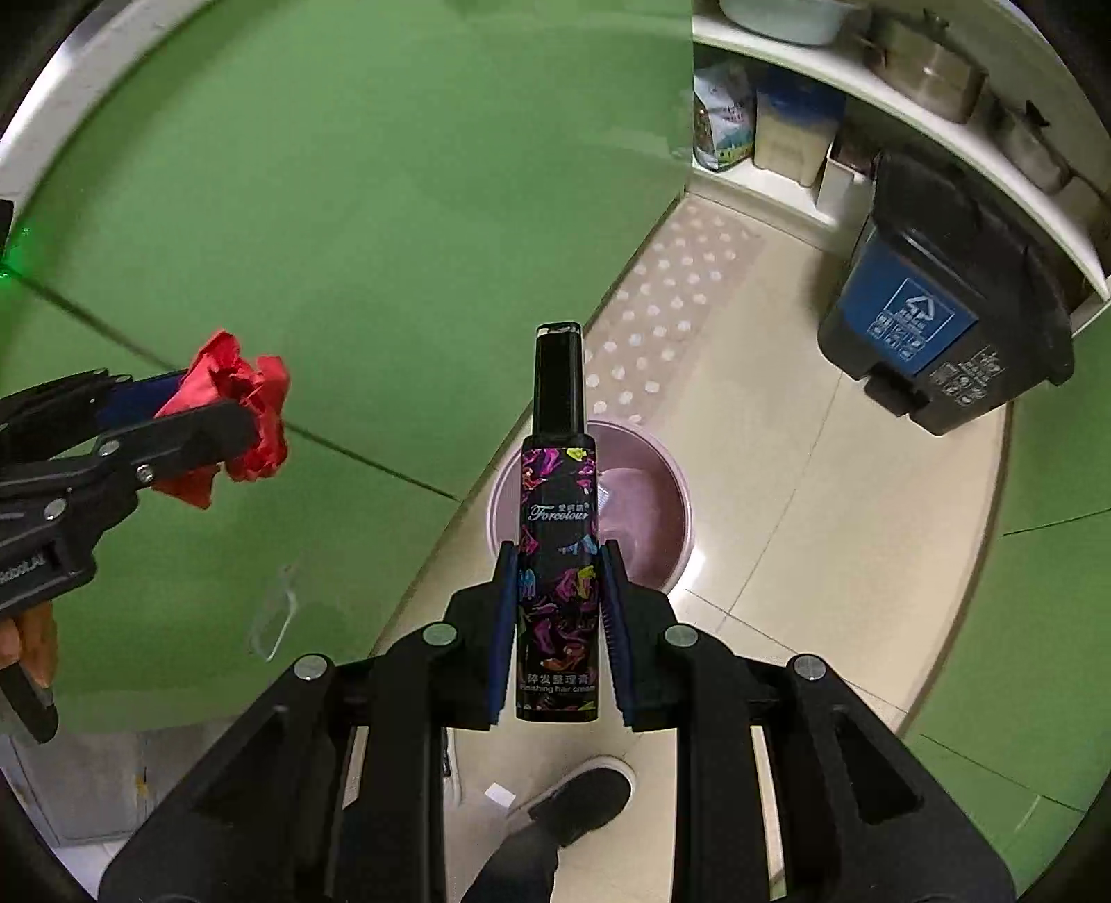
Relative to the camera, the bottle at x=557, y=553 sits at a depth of 11.1 cm.
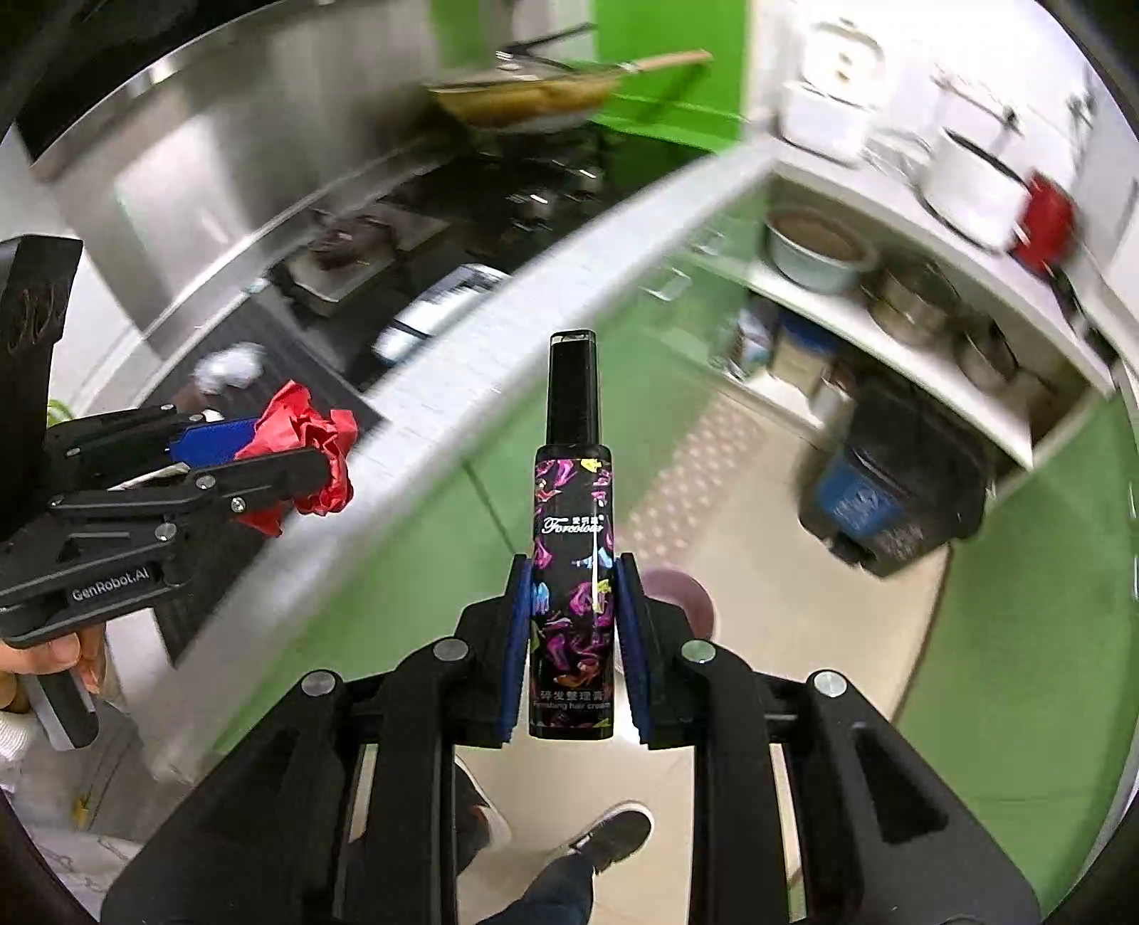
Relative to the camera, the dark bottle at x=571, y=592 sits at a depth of 10.8 cm.
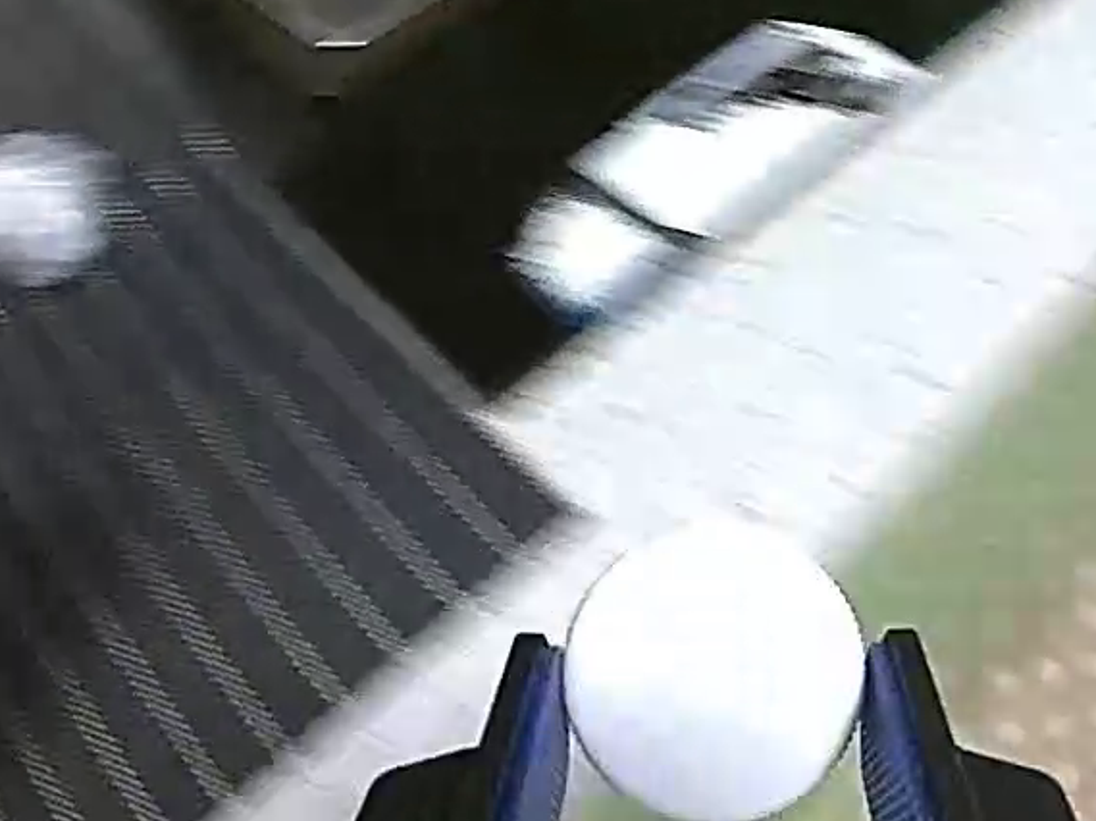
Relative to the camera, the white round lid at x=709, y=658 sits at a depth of 12.1 cm.
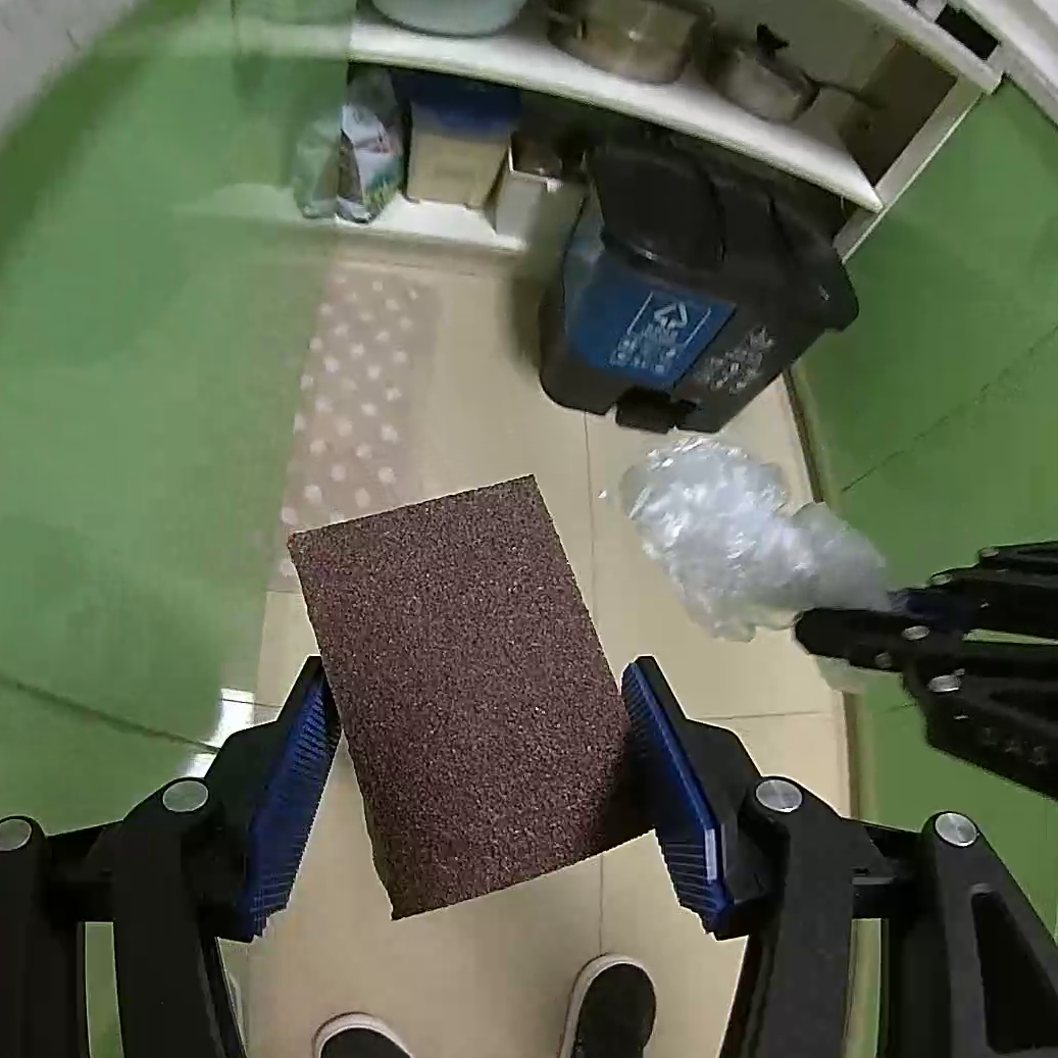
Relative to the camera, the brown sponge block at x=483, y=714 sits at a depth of 10.1 cm.
